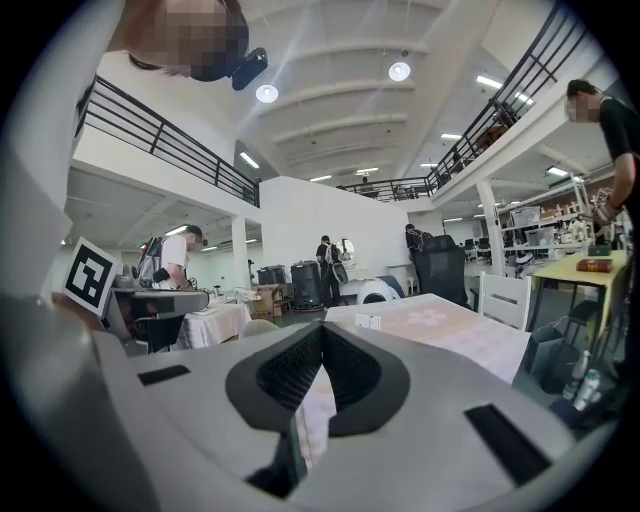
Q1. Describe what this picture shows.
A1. A wide fisheye view over a gripper's black jaws shows a large white room with several people, cloth-covered tables, chairs, shelves and a railed upper level.

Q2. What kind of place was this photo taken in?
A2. It was taken indoors in a big, open workshop-like room with white walls and a high ceiling.

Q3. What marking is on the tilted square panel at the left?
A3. It has a black and white square pattern, like a fiducial marker.

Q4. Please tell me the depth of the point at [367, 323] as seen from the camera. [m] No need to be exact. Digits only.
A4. 0.4

